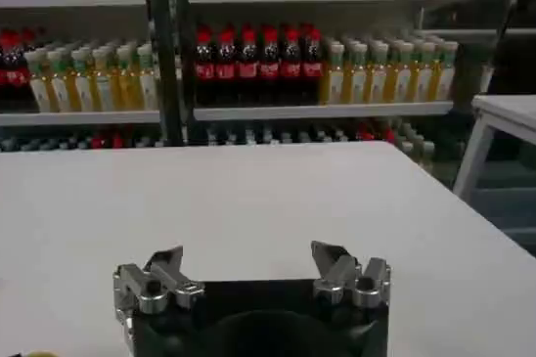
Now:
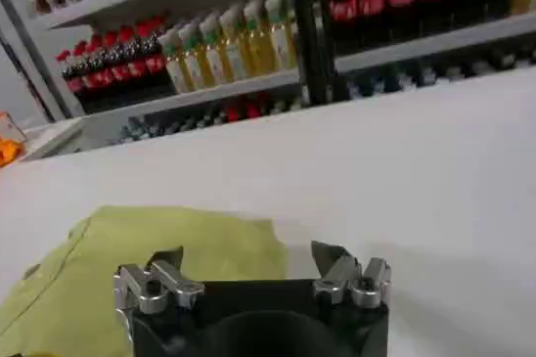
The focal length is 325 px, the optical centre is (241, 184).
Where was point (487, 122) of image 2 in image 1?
[255, 177]
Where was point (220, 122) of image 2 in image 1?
[85, 147]
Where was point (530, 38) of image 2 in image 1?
[335, 122]
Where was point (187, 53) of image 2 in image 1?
[55, 75]
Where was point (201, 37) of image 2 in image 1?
[73, 64]
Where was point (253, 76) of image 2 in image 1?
[121, 110]
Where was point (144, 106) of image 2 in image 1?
out of view
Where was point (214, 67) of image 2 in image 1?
[82, 94]
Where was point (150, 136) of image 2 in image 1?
[1, 149]
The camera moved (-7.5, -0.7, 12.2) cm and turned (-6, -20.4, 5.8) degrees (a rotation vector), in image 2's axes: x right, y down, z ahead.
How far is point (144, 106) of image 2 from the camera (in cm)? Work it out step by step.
Same point in image 1: out of view, so can't triangulate
Depth by eye ≈ 114.5 cm
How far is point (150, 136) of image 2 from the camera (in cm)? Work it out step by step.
Same point in image 1: (1, 149)
Lens distortion: small
Corrected for the turn = (1, 149) rotated by (6, 20.4, -5.8) degrees = (142, 138)
Parallax in x = 142 − 150 = -8 px, too small to triangulate
Depth by eye ≈ 127.6 cm
